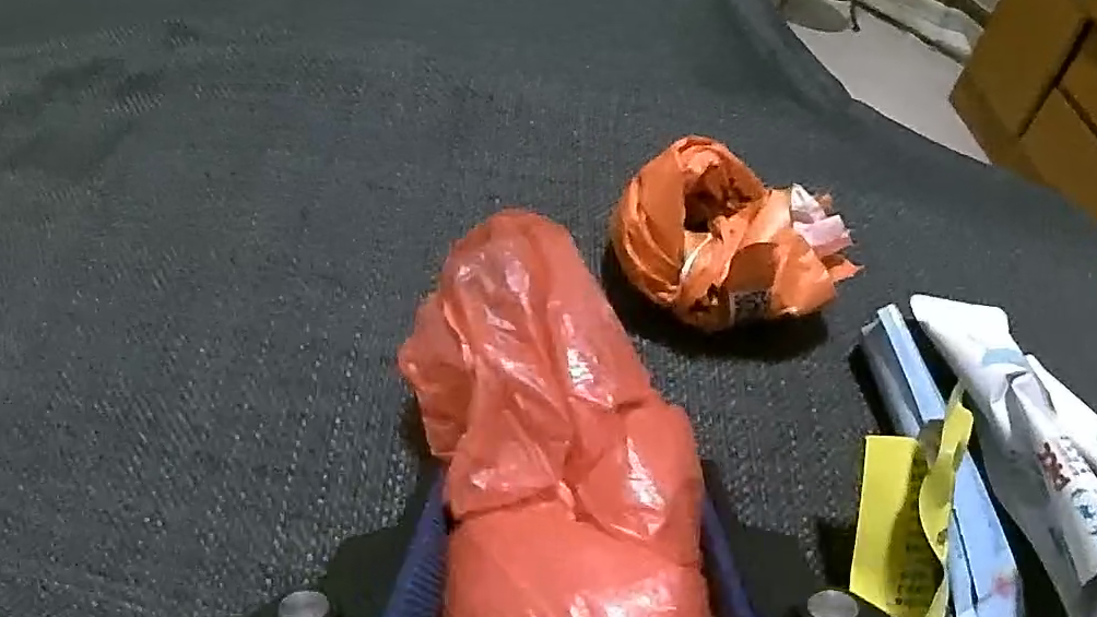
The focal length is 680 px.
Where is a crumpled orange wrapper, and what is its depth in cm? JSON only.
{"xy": [715, 244], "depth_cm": 14.8}
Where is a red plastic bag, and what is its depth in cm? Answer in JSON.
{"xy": [562, 484], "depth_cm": 9.9}
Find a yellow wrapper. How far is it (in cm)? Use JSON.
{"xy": [900, 527], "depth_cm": 11.6}
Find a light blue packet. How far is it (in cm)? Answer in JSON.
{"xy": [977, 549], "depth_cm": 13.1}
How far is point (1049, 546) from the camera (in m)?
0.123
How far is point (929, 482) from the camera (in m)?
0.111
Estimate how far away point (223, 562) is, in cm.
11.2
